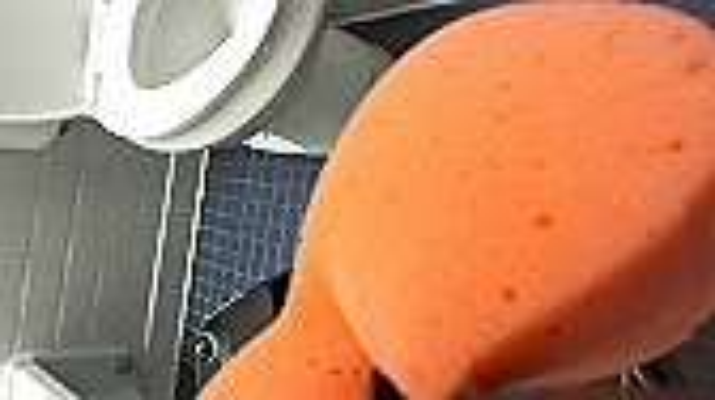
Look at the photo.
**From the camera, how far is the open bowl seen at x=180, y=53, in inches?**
28.1 inches

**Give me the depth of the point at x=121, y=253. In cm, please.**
101.1 centimetres

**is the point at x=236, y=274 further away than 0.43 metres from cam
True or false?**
true

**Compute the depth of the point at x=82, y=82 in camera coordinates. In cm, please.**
66.9 centimetres

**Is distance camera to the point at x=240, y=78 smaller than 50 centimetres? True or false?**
true

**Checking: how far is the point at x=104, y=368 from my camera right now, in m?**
0.982 metres

